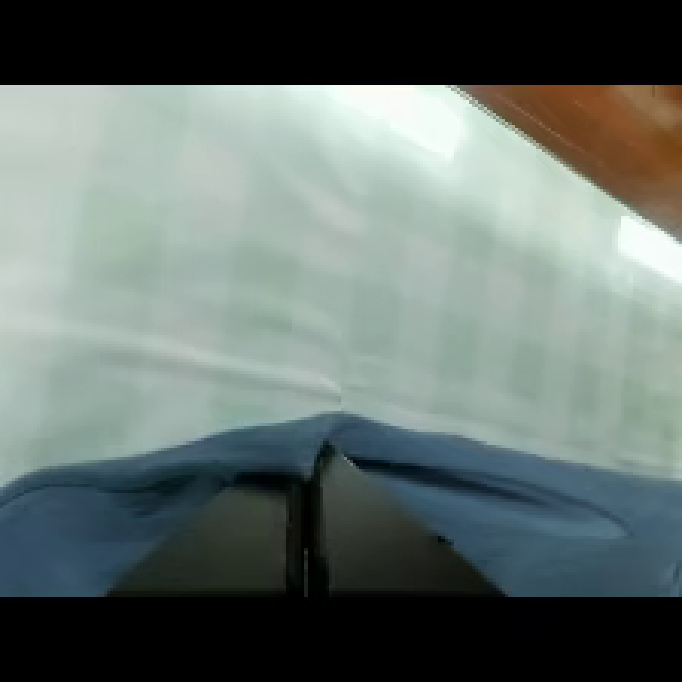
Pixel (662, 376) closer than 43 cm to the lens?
No
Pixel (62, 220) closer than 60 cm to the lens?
Yes
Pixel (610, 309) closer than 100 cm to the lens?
Yes
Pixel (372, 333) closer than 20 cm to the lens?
No
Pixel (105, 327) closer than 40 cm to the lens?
Yes
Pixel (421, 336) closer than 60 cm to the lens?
Yes
